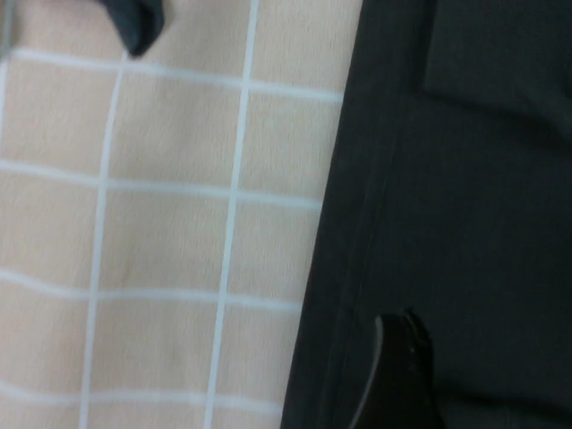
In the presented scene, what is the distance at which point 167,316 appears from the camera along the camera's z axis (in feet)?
0.713

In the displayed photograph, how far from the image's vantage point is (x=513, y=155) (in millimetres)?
202

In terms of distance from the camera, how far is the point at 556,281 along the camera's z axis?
20.5 cm

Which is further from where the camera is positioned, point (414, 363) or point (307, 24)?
point (307, 24)

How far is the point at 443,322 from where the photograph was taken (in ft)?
0.687

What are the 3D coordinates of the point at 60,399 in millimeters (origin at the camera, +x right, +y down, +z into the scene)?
(-91, 75, 221)

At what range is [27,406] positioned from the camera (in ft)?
0.726

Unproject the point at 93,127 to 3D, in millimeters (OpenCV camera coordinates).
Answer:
(-73, -33, 210)

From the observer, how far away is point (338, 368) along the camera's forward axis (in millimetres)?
219

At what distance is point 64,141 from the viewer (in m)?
0.210

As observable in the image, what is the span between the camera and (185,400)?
0.726ft

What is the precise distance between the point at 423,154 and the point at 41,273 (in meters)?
0.156

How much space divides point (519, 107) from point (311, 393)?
0.455ft

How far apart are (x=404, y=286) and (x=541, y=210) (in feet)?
0.196

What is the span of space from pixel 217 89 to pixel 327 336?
10.7 cm

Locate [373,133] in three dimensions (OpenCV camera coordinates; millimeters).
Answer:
(34, -32, 209)

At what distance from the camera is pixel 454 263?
0.207 metres

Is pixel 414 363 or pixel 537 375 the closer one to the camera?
pixel 414 363

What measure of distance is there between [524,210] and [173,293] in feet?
0.462

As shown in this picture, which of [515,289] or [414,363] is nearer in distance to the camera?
[414,363]

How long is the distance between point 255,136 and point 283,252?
4.7cm
